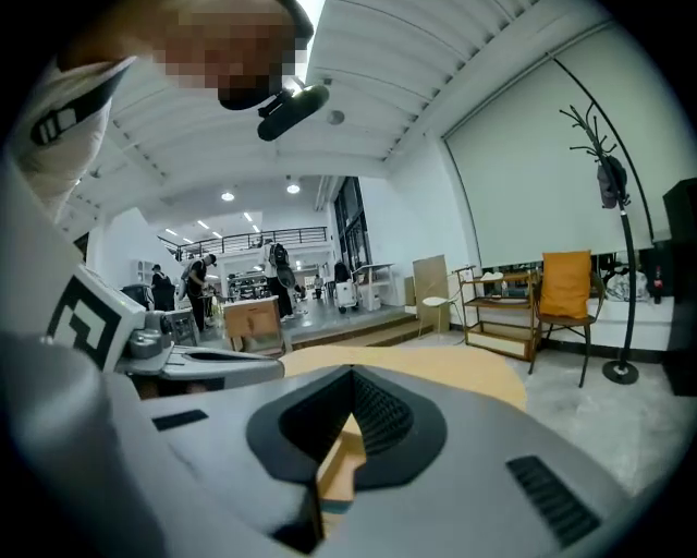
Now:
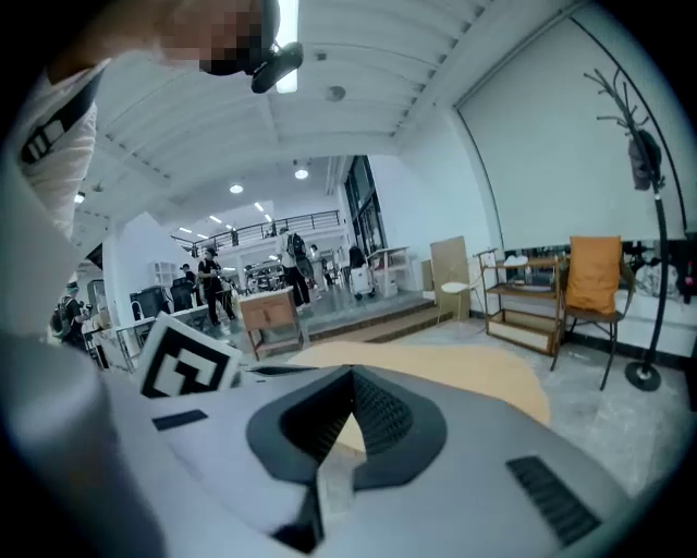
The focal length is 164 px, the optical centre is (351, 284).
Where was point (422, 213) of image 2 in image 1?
[405, 232]
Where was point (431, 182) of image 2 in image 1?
[416, 204]
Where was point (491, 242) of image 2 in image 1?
[470, 260]
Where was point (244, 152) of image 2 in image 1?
[242, 161]
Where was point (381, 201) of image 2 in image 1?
[368, 220]
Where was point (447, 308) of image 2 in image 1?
[427, 322]
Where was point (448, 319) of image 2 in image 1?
[429, 332]
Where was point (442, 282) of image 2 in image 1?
[424, 297]
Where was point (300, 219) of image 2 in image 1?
[287, 232]
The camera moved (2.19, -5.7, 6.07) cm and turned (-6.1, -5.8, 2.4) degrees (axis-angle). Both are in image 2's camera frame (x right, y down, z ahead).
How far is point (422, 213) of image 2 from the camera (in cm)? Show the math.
In image 1: (405, 232)
Lens distortion: small
Without the rotation = (405, 232) rotated by (6.1, 5.8, -2.4) degrees = (424, 207)
Disparity in y = 207 - 213 = -6 px, too small to triangulate
Depth by eye ≈ 231.8 cm
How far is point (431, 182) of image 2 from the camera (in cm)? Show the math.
In image 1: (416, 204)
Lens distortion: too large to triangulate
Depth by eye ≈ 191.1 cm
